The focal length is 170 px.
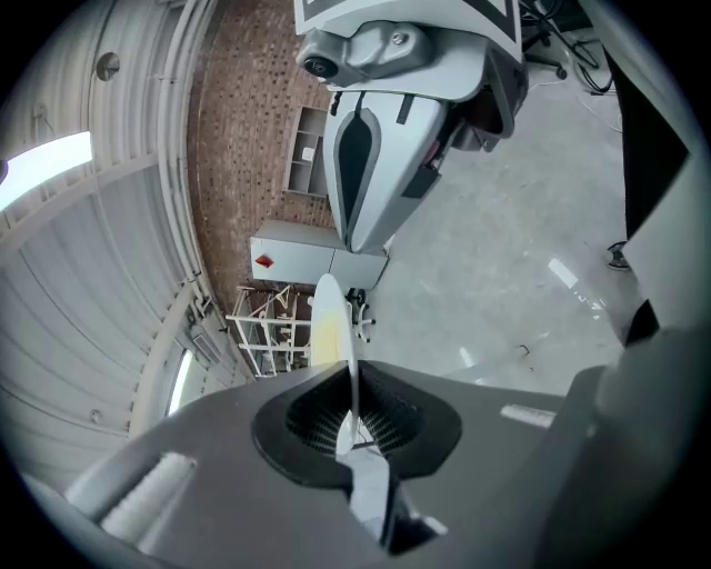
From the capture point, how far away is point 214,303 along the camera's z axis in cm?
253.5

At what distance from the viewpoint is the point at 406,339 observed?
1551 mm

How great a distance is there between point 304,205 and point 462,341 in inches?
79.75

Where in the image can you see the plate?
[329, 322]

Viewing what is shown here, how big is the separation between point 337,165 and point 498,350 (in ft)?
3.653

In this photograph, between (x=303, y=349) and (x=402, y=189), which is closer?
(x=402, y=189)

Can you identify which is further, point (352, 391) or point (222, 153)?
point (222, 153)

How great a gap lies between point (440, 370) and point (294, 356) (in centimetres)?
318.8

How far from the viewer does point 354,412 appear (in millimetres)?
95

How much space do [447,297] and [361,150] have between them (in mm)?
1266

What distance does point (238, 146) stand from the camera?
1238mm

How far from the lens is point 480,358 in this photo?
2.638 feet

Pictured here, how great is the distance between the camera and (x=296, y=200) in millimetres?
1786

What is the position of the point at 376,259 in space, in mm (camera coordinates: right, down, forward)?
(266, -243, 1880)

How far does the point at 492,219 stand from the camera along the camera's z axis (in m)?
0.801

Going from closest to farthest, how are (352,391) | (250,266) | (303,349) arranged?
1. (352,391)
2. (250,266)
3. (303,349)

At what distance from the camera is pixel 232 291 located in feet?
8.286

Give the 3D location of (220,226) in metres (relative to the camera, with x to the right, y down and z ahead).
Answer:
(-1.682, -0.699, 1.764)
